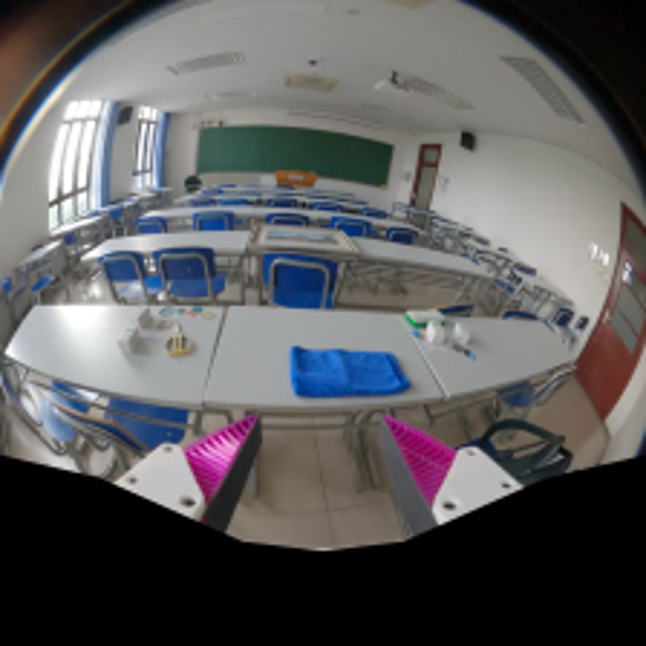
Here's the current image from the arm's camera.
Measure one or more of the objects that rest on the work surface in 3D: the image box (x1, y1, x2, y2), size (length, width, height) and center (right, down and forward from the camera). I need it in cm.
blue towel: [291, 346, 410, 398]; [29.5, 14.4, 2.3]; [6.8, 12.4, 62.5] cm

